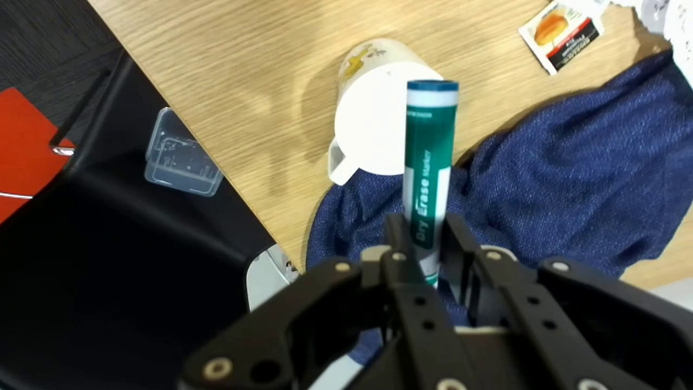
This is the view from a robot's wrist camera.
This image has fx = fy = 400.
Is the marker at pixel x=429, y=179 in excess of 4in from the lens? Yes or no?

yes

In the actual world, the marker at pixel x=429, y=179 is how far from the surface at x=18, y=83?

Somewhere around 49.9in.

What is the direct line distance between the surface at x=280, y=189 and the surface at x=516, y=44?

It comes to 10.5in.

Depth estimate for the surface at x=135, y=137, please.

The depth is 25.4in.

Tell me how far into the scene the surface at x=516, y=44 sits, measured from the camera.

Roughly 13.9in.

